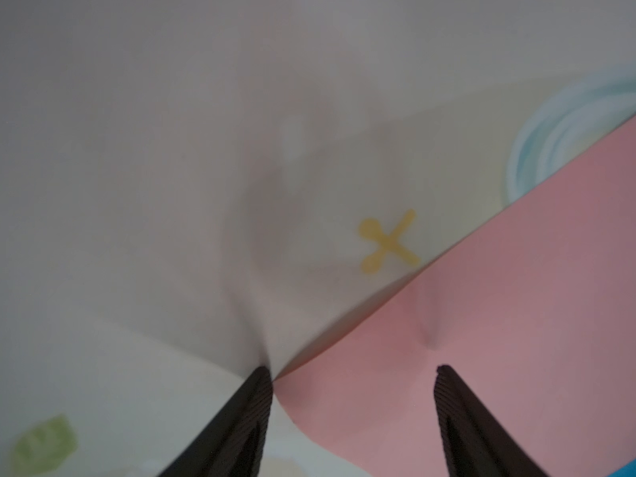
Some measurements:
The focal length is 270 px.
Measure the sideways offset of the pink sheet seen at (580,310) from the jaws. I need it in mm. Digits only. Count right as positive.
90
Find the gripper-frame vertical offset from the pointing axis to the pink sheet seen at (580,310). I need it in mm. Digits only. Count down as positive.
-12
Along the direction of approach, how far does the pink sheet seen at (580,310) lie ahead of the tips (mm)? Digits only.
20
